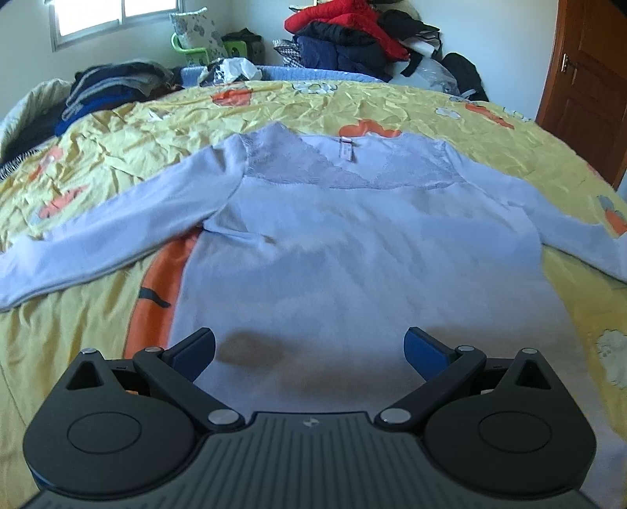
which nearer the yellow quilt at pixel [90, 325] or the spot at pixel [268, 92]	the yellow quilt at pixel [90, 325]
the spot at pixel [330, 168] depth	29.2 cm
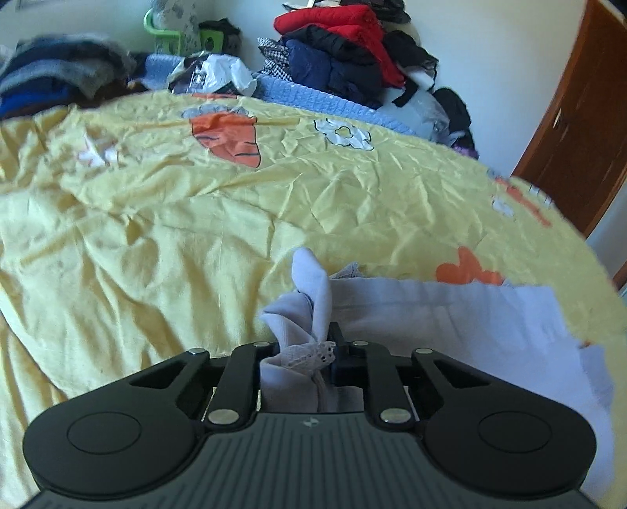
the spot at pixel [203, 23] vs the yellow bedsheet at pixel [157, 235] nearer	the yellow bedsheet at pixel [157, 235]
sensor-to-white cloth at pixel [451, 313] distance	19.7 cm
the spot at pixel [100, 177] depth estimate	19.4 cm
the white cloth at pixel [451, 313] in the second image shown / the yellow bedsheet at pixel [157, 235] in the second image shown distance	21.4 cm
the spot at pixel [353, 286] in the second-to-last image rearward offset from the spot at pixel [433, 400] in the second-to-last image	12.5 cm
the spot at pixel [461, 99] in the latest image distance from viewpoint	147.3 cm
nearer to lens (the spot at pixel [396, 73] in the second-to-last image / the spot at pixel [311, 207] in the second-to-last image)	the spot at pixel [311, 207] in the second-to-last image
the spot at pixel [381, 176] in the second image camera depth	33.8 cm
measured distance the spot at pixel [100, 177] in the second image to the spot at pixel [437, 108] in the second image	158.2 cm
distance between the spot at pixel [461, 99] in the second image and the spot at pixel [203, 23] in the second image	192.3 cm
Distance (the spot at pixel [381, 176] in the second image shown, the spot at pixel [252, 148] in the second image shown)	15.6 cm
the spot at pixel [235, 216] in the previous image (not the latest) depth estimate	23.3 cm
